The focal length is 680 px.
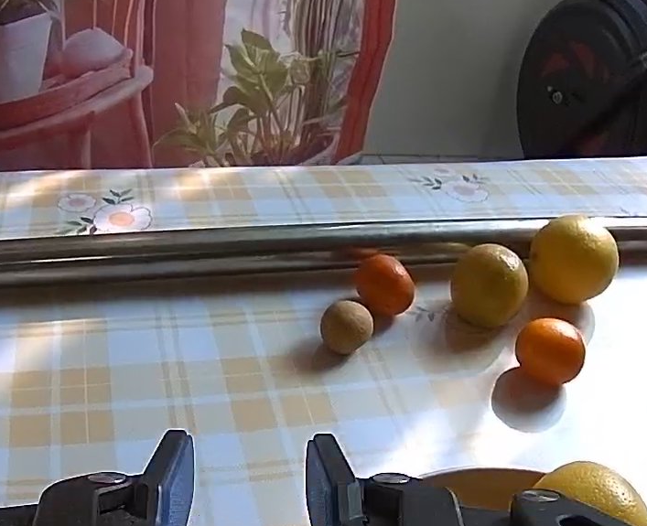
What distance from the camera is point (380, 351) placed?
370mm

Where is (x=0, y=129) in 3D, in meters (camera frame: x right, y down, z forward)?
(-0.324, -0.139, 0.630)

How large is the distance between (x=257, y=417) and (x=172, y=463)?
0.663ft

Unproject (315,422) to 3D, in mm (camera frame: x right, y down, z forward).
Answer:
(-3, 76, 321)

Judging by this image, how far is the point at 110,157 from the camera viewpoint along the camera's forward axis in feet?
2.533

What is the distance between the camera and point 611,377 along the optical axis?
0.378 m

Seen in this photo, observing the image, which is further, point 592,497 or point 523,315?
point 523,315

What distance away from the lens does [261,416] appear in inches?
12.52

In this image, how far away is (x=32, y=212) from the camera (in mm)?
434

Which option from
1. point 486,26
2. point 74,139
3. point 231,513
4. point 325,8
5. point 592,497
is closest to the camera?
point 592,497

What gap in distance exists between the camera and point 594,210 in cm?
55.4

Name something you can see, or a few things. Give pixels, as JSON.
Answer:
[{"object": "big yellow fruit", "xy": [597, 495]}]

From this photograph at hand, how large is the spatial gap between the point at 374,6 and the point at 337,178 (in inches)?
24.37

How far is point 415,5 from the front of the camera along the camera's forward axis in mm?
1462

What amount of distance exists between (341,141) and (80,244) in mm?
843

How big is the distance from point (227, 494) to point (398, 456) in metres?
0.083

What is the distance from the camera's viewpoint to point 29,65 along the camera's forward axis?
2.046 feet

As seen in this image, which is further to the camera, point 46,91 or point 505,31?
point 505,31
